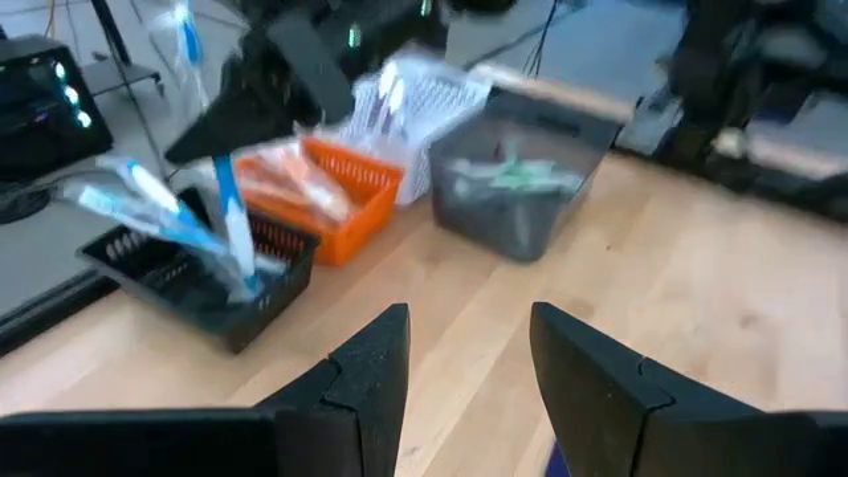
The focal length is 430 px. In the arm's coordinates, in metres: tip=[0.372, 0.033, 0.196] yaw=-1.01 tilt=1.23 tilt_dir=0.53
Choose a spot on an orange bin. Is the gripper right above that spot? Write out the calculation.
Orange bin: pixel (369, 179)
Going straight down, the gripper lands: below the image
Gap right in the image ~ -0.058 m
Gap up in the image ~ 0.308 m
Image right, in the arm's axes = (cos(yaw), sin(yaw)) = (cos(-1.01), sin(-1.01)) = (0.532, -0.847)
Image up, in the arm's axes = (-sin(yaw), cos(yaw)) = (0.847, 0.532)
Move = gap right * image right + gap up * image up = -0.058 * (0.532, -0.847) + 0.308 * (0.847, 0.532) = (0.230, 0.213) m
New position = tip + move = (0.372, 0.033) + (0.230, 0.213) = (0.602, 0.246) m
Distance to move = sqrt(0.230**2 + 0.213**2) = 0.313 m
Lined up (within 0.02 m)? 0.313 >= 0.02, so no
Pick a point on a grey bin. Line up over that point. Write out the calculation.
Grey bin: pixel (508, 219)
Going straight down, the gripper lands: below the image
Gap right in the image ~ 0.073 m
Gap up in the image ~ 0.237 m
Image right, in the arm's axes = (cos(yaw), sin(yaw)) = (cos(-1.01), sin(-1.01)) = (0.532, -0.847)
Image up, in the arm's axes = (-sin(yaw), cos(yaw)) = (0.847, 0.532)
Move = gap right * image right + gap up * image up = 0.073 * (0.532, -0.847) + 0.237 * (0.847, 0.532) = (0.240, 0.064) m
New position = tip + move = (0.372, 0.033) + (0.240, 0.064) = (0.612, 0.097) m
Distance to move = sqrt(0.240**2 + 0.064**2) = 0.248 m
Lined up before moving (within 0.02 m)? 0.248 >= 0.02, so no
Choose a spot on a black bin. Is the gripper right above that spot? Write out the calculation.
Black bin: pixel (160, 273)
Going straight down, the gripper lands: below the image
Gap right in the image ~ -0.227 m
Gap up in the image ~ 0.197 m
Image right, in the arm's axes = (cos(yaw), sin(yaw)) = (cos(-1.01), sin(-1.01)) = (0.532, -0.847)
Image up, in the arm's axes = (-sin(yaw), cos(yaw)) = (0.847, 0.532)
Move = gap right * image right + gap up * image up = -0.227 * (0.532, -0.847) + 0.197 * (0.847, 0.532) = (0.046, 0.297) m
New position = tip + move = (0.372, 0.033) + (0.046, 0.297) = (0.418, 0.330) m
Distance to move = sqrt(0.046**2 + 0.297**2) = 0.301 m
Lined up (within 0.02 m)? 0.301 >= 0.02, so no
